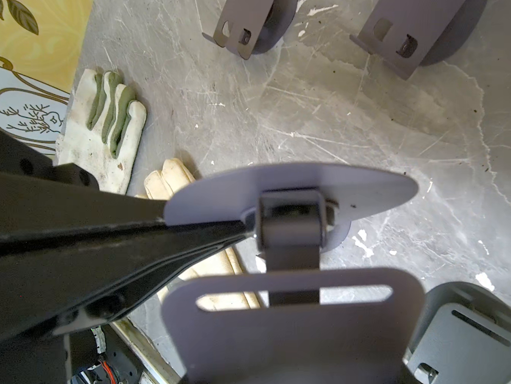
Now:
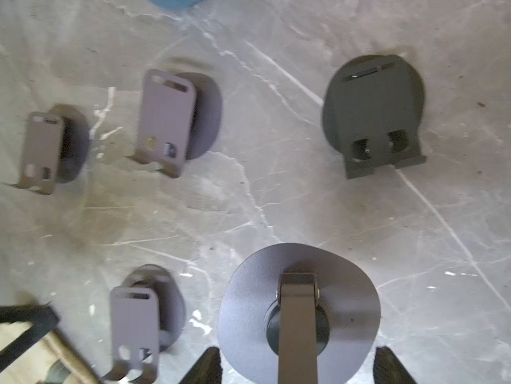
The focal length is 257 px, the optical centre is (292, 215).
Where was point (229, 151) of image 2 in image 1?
[472, 68]
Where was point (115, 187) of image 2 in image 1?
[308, 73]
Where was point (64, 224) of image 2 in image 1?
[240, 98]
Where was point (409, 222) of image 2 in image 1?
out of view
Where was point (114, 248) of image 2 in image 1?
[288, 138]
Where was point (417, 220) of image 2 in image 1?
out of view
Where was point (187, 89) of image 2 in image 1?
out of view
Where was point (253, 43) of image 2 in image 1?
out of view
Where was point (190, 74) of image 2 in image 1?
out of view
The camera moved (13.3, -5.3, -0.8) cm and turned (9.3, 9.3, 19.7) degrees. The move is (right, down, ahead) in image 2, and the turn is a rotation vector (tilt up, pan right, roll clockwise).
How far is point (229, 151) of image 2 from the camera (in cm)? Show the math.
In image 1: (472, 68)
Lens distortion: small, but non-square pixels can throw off triangulation
Depth ~ 25.4 cm
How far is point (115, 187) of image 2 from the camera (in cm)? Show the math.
In image 1: (308, 73)
Lens distortion: small, but non-square pixels can throw off triangulation
Depth ~ 28.7 cm
